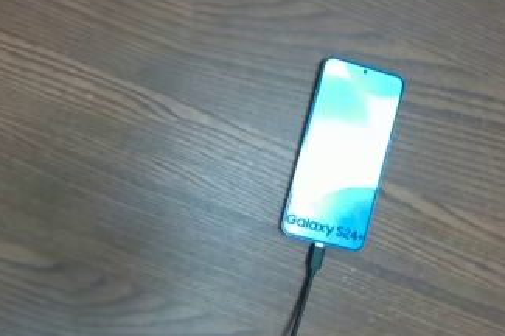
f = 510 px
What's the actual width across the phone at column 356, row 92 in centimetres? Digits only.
7.2
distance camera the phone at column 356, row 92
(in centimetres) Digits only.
43.2
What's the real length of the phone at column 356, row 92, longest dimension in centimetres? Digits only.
15.4
